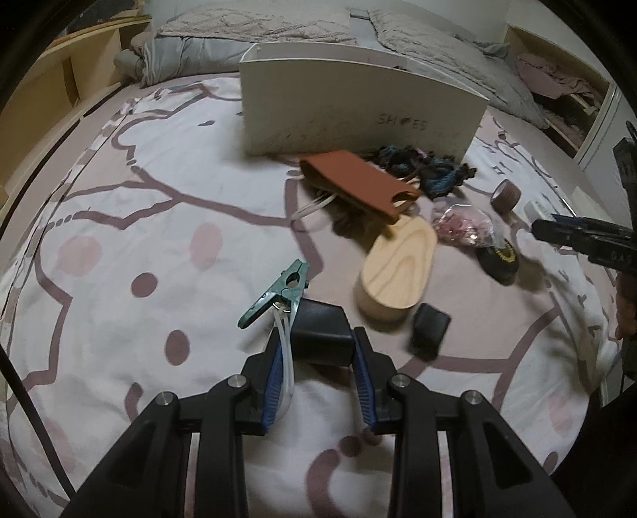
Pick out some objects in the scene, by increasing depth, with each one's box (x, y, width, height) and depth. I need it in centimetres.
- wooden oval block: [360, 215, 77, 105], 15.2 cm
- brown leather piece: [300, 150, 120, 74], 18.8 cm
- clear plastic bag: [432, 199, 70, 48], 19.0 cm
- white cardboard box: [239, 42, 248, 118], 20.1 cm
- brown tape roll: [490, 179, 31, 37], 21.4 cm

